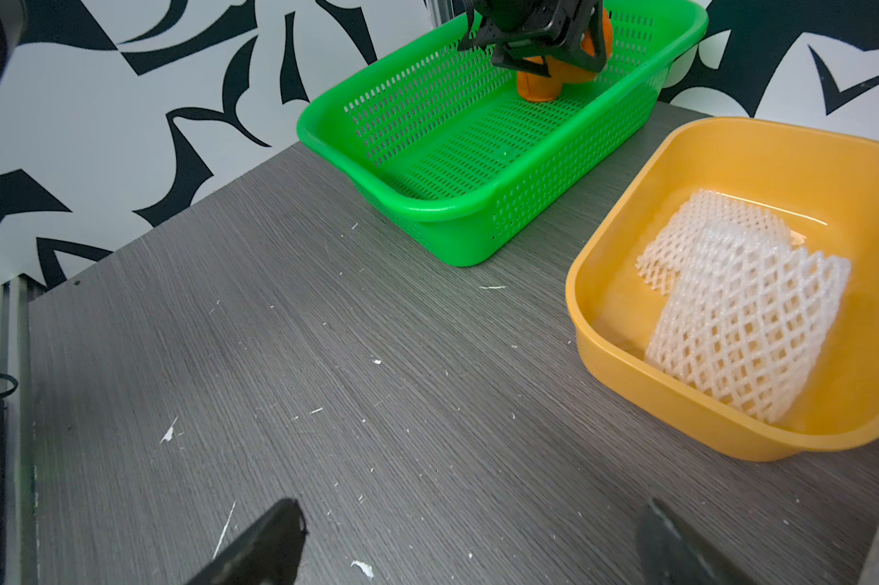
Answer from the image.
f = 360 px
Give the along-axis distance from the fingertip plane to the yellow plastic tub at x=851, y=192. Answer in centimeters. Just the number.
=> 21.8
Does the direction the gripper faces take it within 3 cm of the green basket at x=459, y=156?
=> Nope.
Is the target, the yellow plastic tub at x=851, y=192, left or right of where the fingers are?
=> right
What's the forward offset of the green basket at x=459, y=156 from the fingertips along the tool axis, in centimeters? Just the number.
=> 40.8
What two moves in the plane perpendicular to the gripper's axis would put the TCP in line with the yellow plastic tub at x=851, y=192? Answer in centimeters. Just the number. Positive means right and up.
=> (28.0, 4.0)
